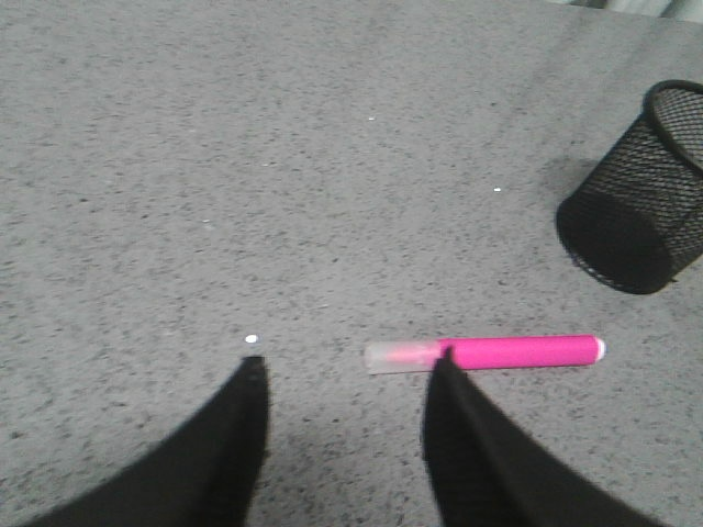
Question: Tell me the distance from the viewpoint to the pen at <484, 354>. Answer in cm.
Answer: 27 centimetres or so.

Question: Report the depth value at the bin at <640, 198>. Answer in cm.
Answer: 30 centimetres or so.

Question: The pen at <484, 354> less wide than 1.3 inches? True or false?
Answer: True

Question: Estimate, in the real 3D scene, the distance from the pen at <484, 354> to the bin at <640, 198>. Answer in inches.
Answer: Estimated: 5 inches.

